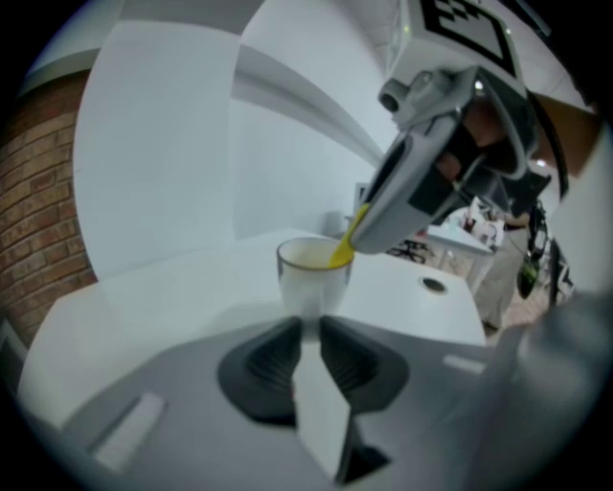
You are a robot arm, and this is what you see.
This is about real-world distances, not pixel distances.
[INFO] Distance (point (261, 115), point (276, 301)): 74.3 cm.
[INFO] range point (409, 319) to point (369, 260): 17.5 cm.
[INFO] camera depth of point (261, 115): 49.8 cm.
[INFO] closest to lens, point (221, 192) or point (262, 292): Point (262, 292).
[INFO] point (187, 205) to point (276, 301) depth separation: 9.3 cm.
